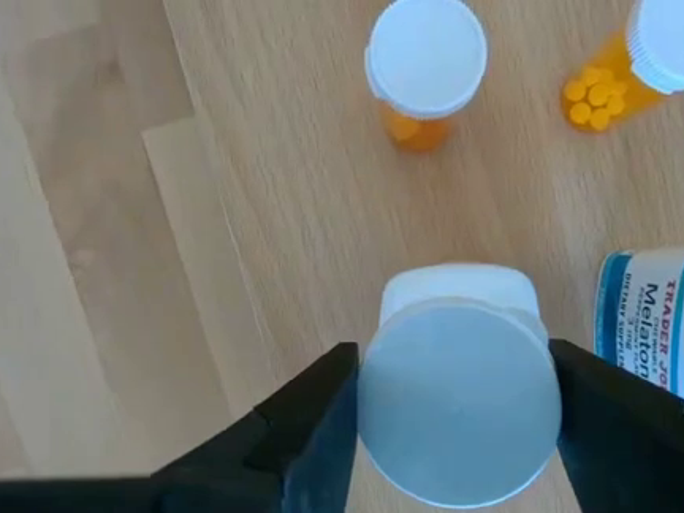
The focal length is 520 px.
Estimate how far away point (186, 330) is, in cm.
21.3
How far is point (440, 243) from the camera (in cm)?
16.7
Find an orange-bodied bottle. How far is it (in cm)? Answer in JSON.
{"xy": [426, 53], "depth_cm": 10.4}
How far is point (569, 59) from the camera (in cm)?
16.4
